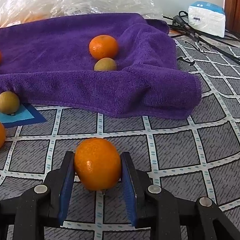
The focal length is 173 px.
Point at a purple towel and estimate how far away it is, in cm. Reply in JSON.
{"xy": [66, 79], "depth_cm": 15.9}
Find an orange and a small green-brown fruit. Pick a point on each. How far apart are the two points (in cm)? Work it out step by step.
Orange: at (103, 46), depth ≈ 20.9 cm
Small green-brown fruit: at (105, 64), depth ≈ 18.4 cm
Offset across the image ≈ 3.2 cm
Depth offset = 20.9 - 18.4 = 2.5 cm
Distance = sqrt(offset across the image^2 + depth offset^2) = sqrt(3.2^2 + 2.5^2) = 4.1 cm
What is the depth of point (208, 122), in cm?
13.8
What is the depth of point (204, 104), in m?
0.152
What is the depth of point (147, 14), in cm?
33.9
